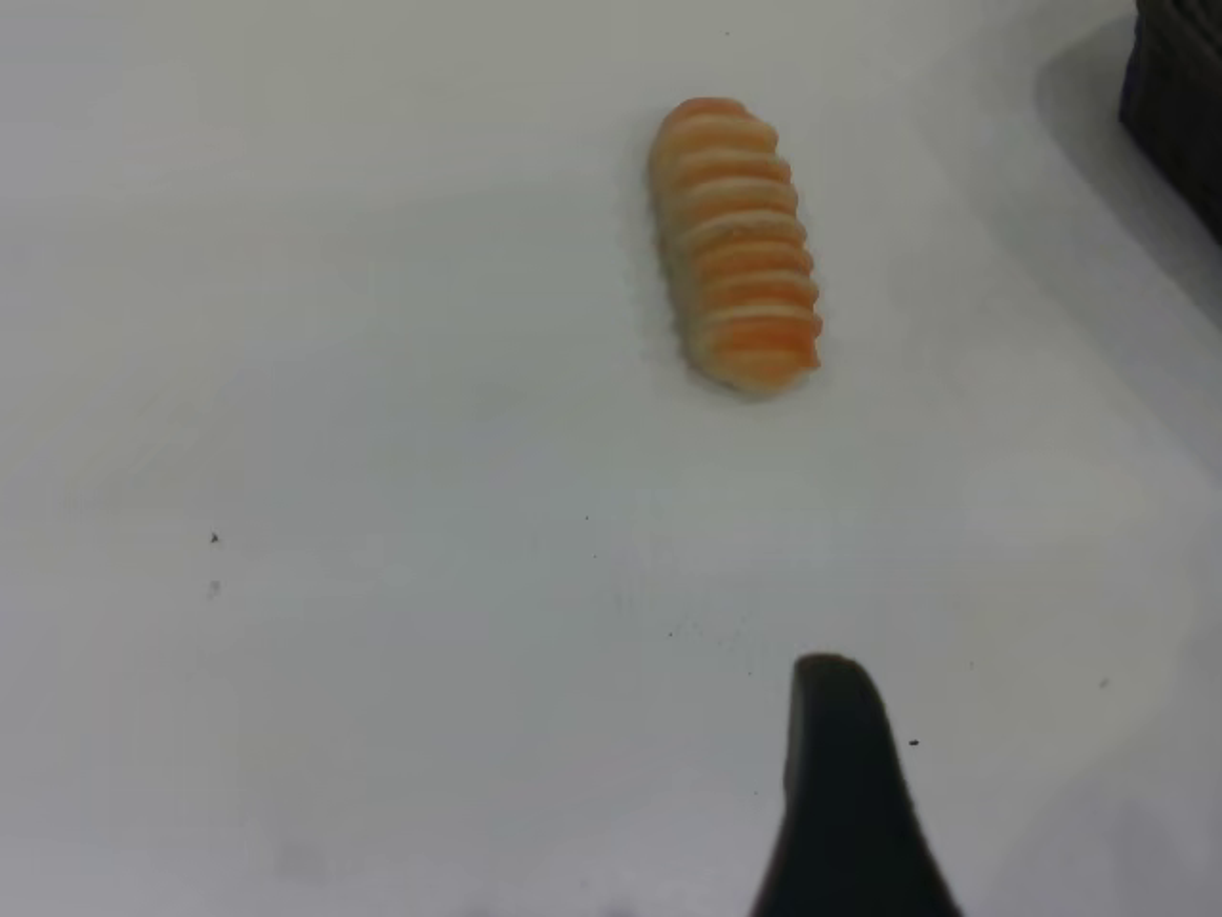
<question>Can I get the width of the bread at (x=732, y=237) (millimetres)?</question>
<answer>64 millimetres.</answer>
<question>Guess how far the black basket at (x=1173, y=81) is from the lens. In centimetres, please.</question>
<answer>53.6 centimetres.</answer>
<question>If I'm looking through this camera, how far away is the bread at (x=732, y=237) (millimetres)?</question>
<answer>512 millimetres.</answer>
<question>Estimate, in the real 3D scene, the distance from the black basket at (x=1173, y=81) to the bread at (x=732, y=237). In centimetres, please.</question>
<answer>21.7 centimetres.</answer>
